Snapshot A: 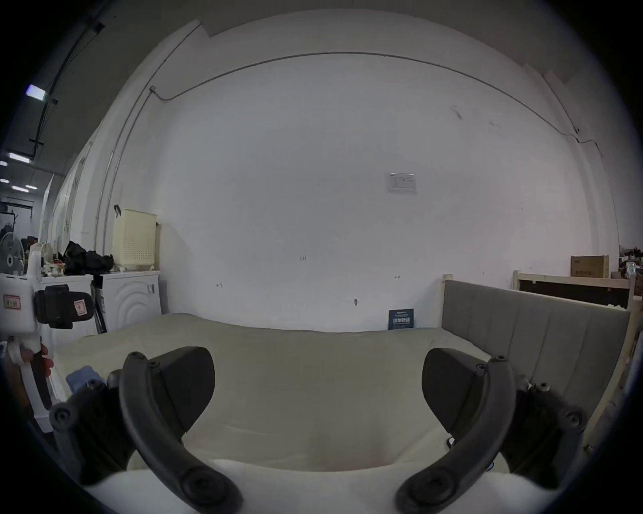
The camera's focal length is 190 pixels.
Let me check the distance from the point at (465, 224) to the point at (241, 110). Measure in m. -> It comes to 2.14 metres.
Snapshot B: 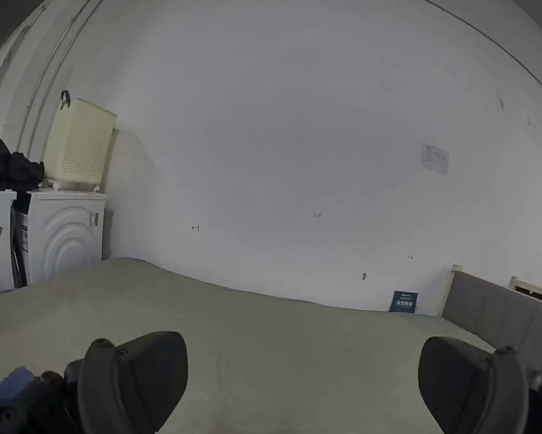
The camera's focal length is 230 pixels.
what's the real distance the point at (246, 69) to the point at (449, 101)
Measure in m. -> Close to 1.40 metres.
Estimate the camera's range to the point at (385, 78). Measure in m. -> Somewhere near 1.16 metres.
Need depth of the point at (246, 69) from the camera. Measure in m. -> Estimated at 1.22 metres.
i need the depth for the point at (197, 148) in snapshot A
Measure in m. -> Maybe 1.36 metres.
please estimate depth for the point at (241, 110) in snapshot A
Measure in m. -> Roughly 1.33 metres from the viewpoint.
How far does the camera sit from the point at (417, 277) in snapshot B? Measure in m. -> Estimated at 1.15 metres.
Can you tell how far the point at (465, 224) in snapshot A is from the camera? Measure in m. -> Roughly 1.15 metres from the viewpoint.
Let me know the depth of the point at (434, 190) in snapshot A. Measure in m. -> I'd estimate 1.18 metres.
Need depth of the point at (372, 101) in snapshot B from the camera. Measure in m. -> Estimated at 1.17 metres.
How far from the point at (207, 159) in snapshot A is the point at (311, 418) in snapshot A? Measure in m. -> Approximately 1.88 metres.
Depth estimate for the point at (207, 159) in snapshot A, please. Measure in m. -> Approximately 1.34 metres.
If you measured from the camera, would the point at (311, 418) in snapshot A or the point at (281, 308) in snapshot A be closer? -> The point at (311, 418) in snapshot A is nearer the lens.
